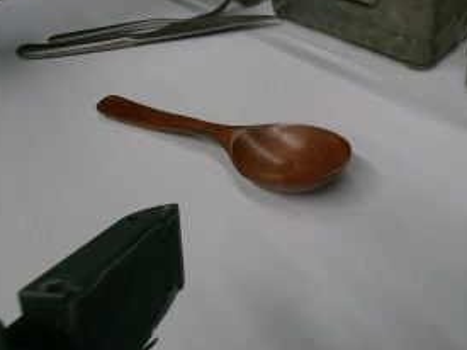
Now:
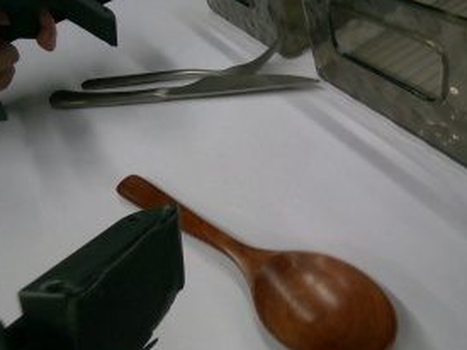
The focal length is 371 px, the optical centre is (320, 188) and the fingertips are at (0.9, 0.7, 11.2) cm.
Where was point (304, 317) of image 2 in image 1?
[276, 162]
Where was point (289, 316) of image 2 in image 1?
[264, 164]
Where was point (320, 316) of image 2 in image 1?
[289, 160]
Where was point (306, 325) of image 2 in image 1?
[278, 167]
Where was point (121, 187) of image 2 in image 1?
[100, 105]
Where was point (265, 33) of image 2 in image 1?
out of view
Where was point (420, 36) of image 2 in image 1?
out of view
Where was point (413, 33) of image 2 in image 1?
out of view
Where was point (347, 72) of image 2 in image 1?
[301, 3]
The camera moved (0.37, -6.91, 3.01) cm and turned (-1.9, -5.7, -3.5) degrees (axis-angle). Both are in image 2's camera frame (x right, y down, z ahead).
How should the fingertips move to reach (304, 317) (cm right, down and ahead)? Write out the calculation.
Match in image 1: (276, 162)
Lens distortion: small
Without the rotation = (276, 162) rotated by (1.9, 5.7, 3.5) degrees = (315, 148)
Shift in y = 148 - 317 = -169 px
Pixels from centre = 148 - 188 = -40 px
Depth = (focal length · move down - pixels from centre · move ahead) / shift = (371 · (-6.91) - (-40) · 3.01) / (-169) = (-2563.61 - (-120.4)) / (-169) = -2443.21 / (-169) = 14.5 cm
Right of the camera = (x - centre x) · depth / focal length = (304 - 320) · 14.5 / 371 = -0.6 cm
Down from the camera = (y - centre y) · depth / focal length = (317 - 188) · 14.5 / 371 = 5.0 cm
Offset = (right, down, depth) - fingertips = (-0.6, 5.0, 14.5) - (0.9, 0.7, 11.2) = (-1.5, 4.3, 3.3) cm
Would the fingertips close on that exact spot? no
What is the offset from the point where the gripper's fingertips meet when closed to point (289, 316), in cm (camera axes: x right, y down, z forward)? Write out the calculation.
Match in image 1: (264, 164)
Lens distortion: small
Without the rotation = (264, 164) rotated by (1.9, 5.7, 3.5) degrees = (303, 150)
Shift in y = 150 - 316 = -166 px
Pixels from centre = 150 - 188 = -38 px
Depth = (focal length · move down - pixels from centre · move ahead) / shift = (371 · (-6.91) - (-38) · 3.01) / (-166) = (-2563.61 - (-114.38)) / (-166) = -2449.23 / (-166) = 14.8 cm
Right of the camera = (x - centre x) · depth / focal length = (289 - 320) · 14.8 / 371 = -1.2 cm
Down from the camera = (y - centre y) · depth / focal length = (316 - 188) · 14.8 / 371 = 5.1 cm
Offset = (right, down, depth) - fingertips = (-1.2, 5.1, 14.8) - (0.9, 0.7, 11.2) = (-2.1, 4.4, 3.6) cm
Would the fingertips close on that exact spot? no
